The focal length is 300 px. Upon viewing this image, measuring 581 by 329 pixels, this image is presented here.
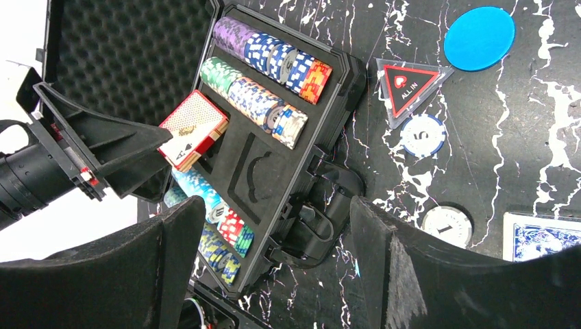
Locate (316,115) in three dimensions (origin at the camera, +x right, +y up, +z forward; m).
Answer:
(0.025, 0.051, 0.291)

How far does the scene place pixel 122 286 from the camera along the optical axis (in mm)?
76

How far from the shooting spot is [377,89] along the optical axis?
0.993 ft

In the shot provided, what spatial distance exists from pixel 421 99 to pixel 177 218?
0.24m

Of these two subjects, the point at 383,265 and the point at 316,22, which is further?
the point at 316,22

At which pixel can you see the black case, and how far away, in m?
(253,172), 0.380 m

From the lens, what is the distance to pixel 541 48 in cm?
22.0

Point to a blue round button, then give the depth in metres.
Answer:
[478,38], 0.241 metres

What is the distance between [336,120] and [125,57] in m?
0.33

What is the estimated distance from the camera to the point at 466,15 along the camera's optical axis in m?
0.24

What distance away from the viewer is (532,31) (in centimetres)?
22.3

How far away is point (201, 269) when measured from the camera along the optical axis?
519mm

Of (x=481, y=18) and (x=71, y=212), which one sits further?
(x=71, y=212)

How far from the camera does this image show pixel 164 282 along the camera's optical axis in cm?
10.2

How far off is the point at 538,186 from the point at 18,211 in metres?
0.45

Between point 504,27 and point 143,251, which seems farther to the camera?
point 504,27

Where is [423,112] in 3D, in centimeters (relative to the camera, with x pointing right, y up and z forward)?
(12.4, 5.1, 27.5)

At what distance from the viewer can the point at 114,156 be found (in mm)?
288

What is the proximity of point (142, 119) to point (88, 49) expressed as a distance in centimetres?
11.8
